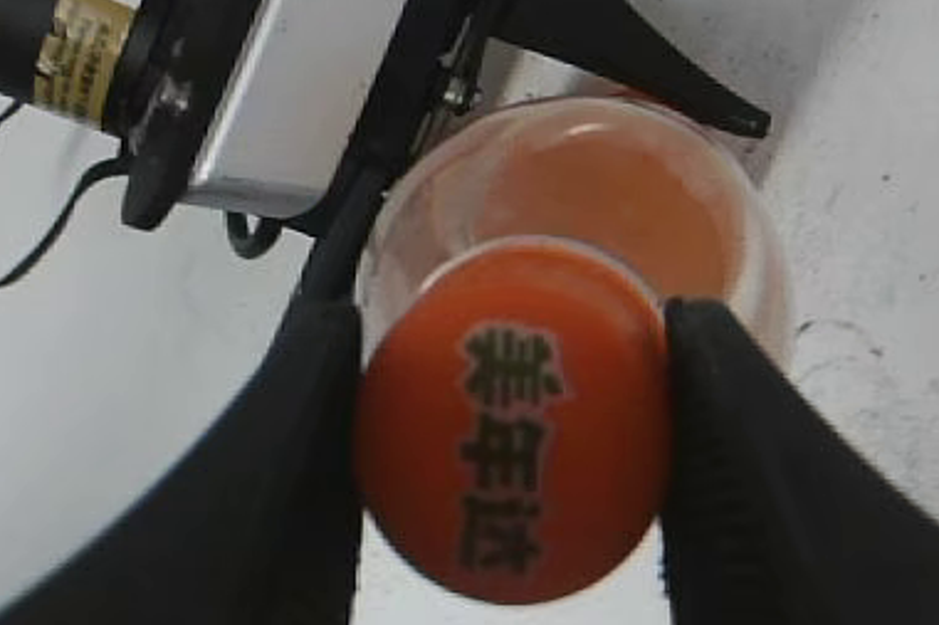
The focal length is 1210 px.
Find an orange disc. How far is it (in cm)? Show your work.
Position in the image: (515, 411)
Opposite edges: (513, 240), (513, 601)
Apparent span = 601 - 240 = 361 px
Real span ≈ 3.2 cm
Depth = focal length · real span / apparent span = 1210 · 3.2 / 361 = 10.7 cm
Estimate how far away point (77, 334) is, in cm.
36.8
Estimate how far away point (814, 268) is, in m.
0.335
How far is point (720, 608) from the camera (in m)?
0.093
